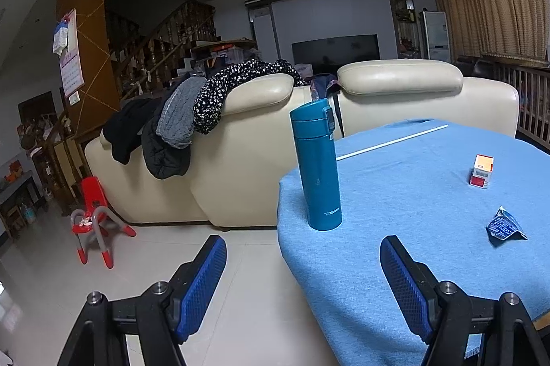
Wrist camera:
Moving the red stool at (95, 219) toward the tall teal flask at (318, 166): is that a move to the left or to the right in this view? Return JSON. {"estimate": "right"}
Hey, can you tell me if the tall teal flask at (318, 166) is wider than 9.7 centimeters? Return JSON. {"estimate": false}
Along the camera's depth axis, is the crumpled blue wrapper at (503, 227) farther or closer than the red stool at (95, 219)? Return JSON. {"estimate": "closer"}
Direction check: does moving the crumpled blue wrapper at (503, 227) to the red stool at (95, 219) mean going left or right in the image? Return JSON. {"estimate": "left"}
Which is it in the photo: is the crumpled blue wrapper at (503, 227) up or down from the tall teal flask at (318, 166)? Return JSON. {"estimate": "down"}
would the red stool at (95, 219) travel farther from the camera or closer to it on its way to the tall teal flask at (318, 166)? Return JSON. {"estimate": "closer"}
